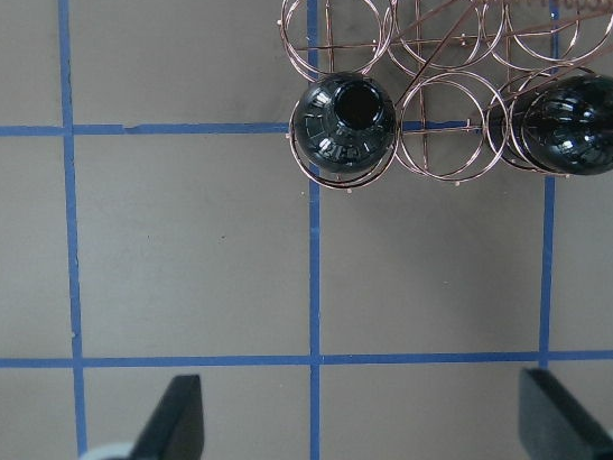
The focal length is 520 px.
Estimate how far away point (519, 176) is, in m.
0.525
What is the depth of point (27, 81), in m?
0.510
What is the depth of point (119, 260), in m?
0.527
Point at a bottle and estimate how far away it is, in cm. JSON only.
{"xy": [344, 117], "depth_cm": 26.3}
